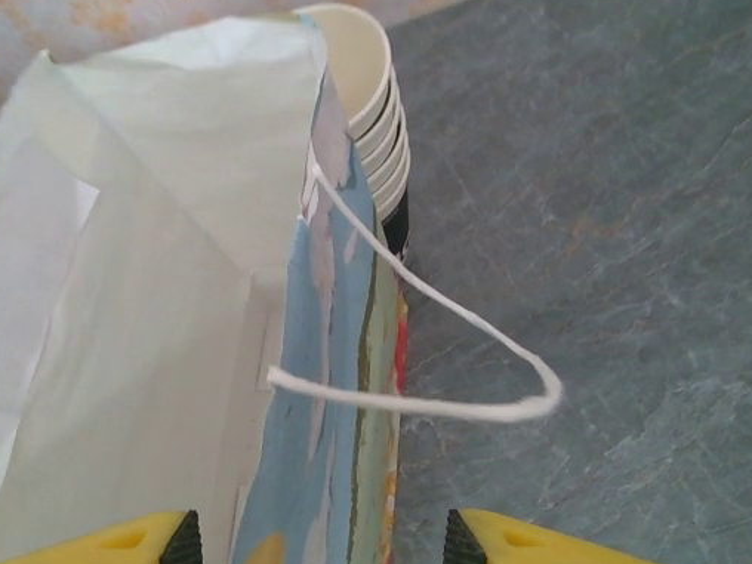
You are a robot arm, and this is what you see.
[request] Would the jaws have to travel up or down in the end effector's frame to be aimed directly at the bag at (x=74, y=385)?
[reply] Down
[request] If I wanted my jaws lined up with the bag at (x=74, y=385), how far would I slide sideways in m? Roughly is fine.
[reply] Left 0.11 m
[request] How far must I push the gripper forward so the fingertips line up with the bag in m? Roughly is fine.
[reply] 0.14 m
